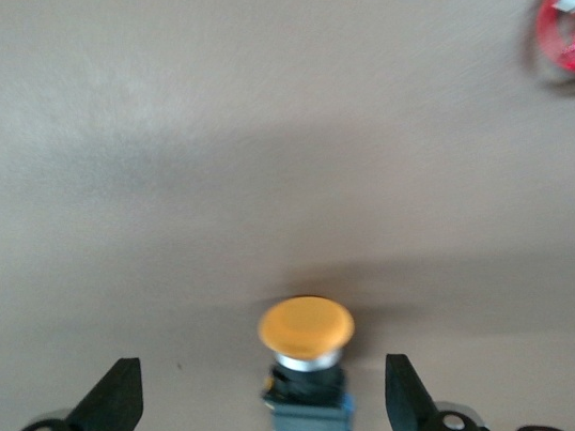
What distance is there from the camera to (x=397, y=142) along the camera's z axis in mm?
169

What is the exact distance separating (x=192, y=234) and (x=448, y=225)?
11.5 centimetres

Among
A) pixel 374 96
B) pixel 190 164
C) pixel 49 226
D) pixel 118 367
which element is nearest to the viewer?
pixel 118 367

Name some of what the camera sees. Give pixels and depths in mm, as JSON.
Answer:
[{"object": "orange-capped button", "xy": [308, 329], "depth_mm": 176}]

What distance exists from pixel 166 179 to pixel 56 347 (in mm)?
122

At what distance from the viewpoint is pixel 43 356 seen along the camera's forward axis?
0.768ft

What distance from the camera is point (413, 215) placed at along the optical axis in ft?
0.579

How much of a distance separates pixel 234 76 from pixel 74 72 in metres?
0.075

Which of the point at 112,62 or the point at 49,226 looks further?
the point at 49,226

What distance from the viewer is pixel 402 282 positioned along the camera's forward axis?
186 mm

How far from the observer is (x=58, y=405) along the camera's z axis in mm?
242

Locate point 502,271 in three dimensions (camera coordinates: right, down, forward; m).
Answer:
(0.092, 0.024, 0.176)

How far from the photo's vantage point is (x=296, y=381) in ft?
0.593

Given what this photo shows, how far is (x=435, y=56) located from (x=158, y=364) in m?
0.199

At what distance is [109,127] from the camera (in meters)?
0.189

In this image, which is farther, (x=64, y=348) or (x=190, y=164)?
(x=64, y=348)

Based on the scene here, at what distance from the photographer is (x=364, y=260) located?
18.6 cm

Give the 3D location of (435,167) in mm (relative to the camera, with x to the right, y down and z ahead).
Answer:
(61, -20, 169)
